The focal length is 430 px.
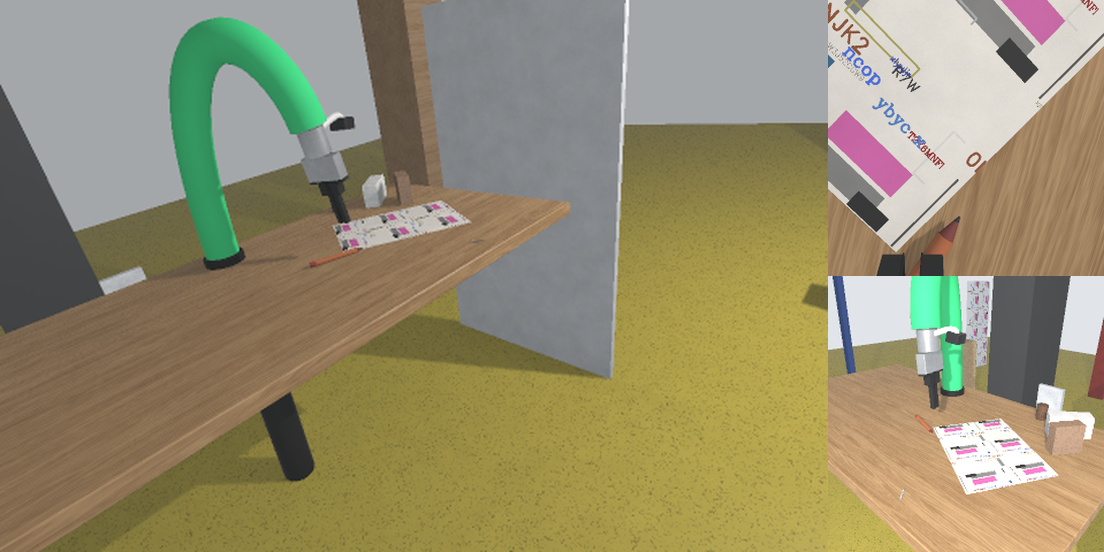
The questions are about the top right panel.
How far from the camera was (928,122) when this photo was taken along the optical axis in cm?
24.1

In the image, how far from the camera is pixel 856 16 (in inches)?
9.24

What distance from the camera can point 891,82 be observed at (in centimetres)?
23.8

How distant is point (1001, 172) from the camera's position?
24.8 centimetres

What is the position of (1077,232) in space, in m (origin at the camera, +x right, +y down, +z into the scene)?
(0.066, 0.056, 0.255)

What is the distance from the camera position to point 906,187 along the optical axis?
24.1 centimetres

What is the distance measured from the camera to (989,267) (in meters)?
0.249

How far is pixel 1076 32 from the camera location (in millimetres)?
251

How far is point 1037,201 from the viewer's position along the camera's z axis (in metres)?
0.251

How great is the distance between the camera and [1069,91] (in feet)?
0.825
